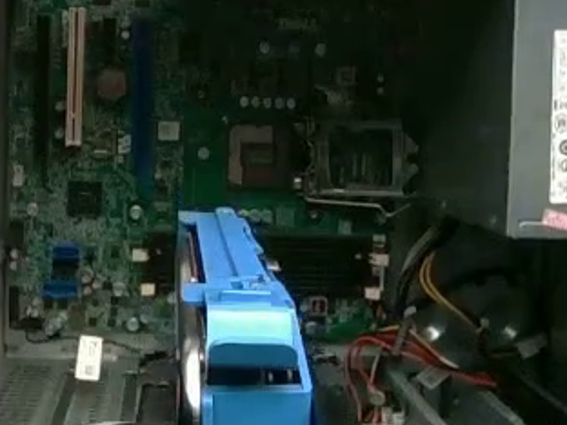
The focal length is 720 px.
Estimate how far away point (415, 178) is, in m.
0.44
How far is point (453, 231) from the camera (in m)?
0.45
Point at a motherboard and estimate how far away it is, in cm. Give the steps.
Pixel: (226, 84)
Edge pixels: (10, 143), (414, 146)
Size in pixels = √((414 − 10)² + (146 − 143)²) = 404 px
Actual size ≈ 25.1 cm
Depth = focal length × actual size ÷ size in pixels = 720 × 25.1 ÷ 404 = 44.7 cm
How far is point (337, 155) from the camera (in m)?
0.46
